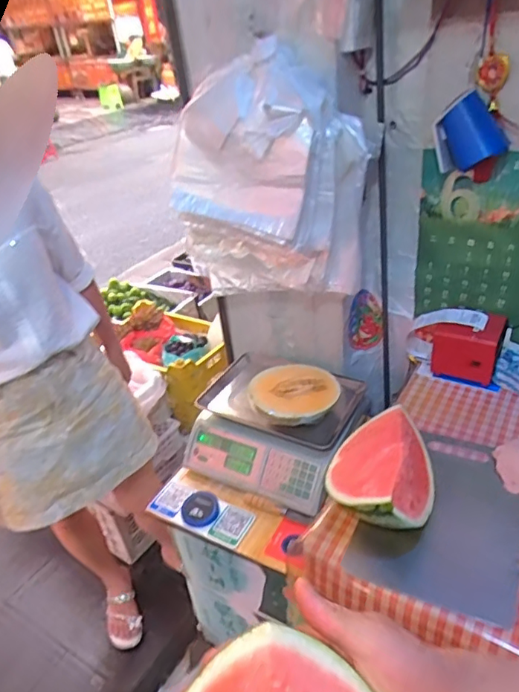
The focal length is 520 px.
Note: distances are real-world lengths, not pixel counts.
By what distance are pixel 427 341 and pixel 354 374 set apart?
0.720 feet

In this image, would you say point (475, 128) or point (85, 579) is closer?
point (475, 128)

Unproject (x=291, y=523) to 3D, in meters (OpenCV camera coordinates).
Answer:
(0.065, 0.355, 1.024)

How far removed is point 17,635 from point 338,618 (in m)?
1.621

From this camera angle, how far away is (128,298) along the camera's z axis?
243.4cm

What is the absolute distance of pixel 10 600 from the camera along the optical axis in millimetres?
1664

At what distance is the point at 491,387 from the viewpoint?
1056 millimetres

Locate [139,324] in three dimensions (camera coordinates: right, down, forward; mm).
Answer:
(-430, -76, 1865)

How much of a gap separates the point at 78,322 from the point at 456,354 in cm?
78.3

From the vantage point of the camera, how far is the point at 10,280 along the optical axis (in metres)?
0.918

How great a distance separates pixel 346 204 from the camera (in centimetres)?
104.7

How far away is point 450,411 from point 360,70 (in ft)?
2.298

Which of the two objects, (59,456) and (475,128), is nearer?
(475,128)

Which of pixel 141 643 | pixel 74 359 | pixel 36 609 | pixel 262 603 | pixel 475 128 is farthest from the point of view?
pixel 36 609

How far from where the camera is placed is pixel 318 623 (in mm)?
318

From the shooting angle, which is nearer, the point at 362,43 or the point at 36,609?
the point at 362,43

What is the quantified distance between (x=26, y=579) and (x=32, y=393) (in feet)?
3.438

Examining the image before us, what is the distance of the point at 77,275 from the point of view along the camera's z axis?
115.0 cm

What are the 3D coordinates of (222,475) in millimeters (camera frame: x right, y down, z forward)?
(-80, 283, 1125)

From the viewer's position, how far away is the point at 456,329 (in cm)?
106.3

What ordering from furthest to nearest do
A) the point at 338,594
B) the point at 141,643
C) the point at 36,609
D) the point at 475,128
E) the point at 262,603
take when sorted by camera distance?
the point at 36,609, the point at 141,643, the point at 262,603, the point at 475,128, the point at 338,594

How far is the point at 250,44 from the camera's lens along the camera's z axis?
96.2cm

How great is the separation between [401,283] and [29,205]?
2.656 feet
